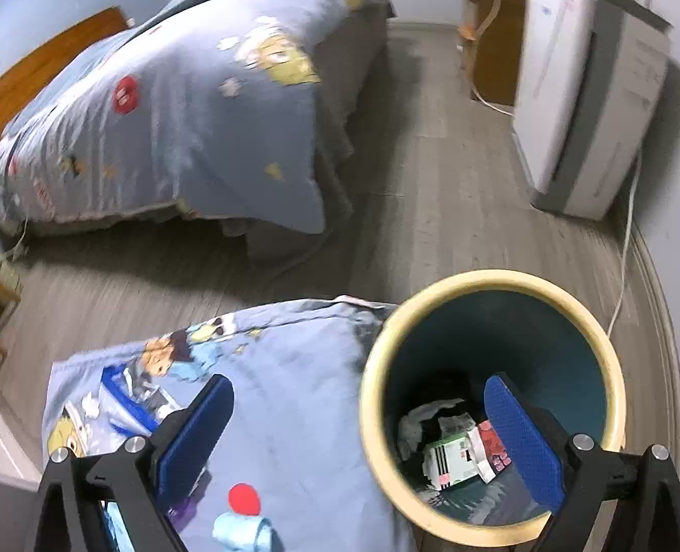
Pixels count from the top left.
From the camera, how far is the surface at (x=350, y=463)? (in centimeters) 23 cm
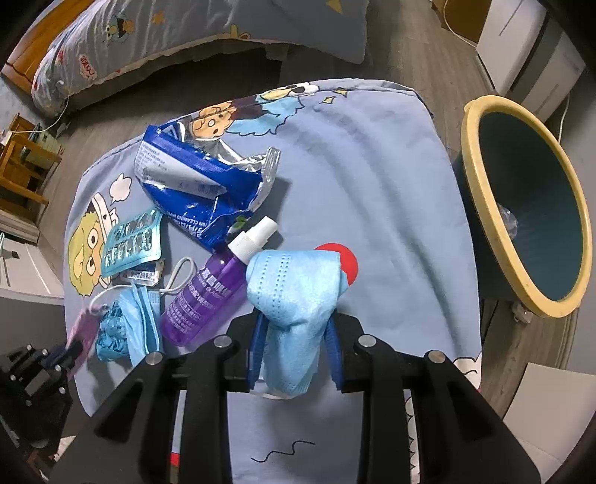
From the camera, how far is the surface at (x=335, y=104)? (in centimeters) 19 cm
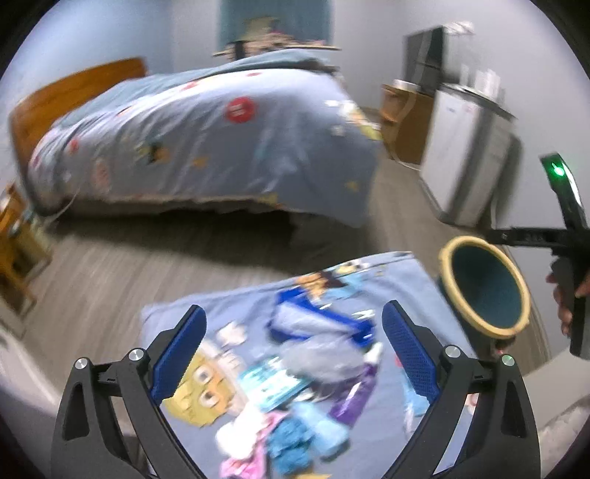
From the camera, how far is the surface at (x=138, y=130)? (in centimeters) 53 cm
